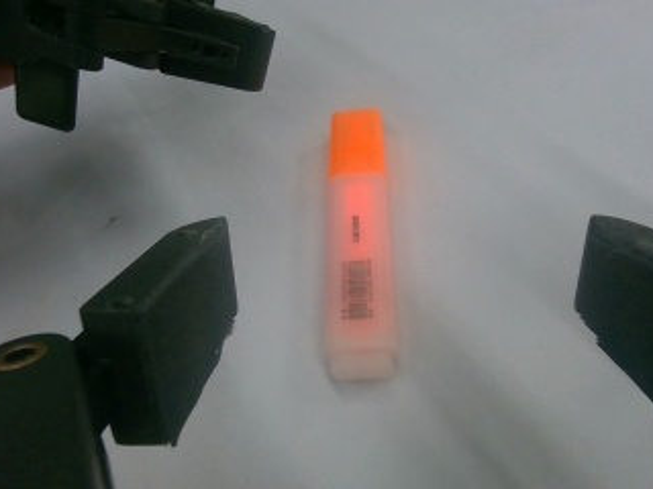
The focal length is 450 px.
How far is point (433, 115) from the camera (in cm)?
22.1
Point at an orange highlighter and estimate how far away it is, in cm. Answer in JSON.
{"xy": [362, 324], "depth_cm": 14.7}
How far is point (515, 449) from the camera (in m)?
0.136
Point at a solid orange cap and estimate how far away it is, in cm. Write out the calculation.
Position in the image: (356, 125)
Edges: (332, 143), (383, 141)
Span in the image = √((383 - 332)² + (143 - 141)²) = 51 px
Real span ≈ 2.2 cm
Depth = focal length × real span / span in the image = 450 × 2.2 / 51 = 19.4 cm
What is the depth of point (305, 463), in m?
0.139
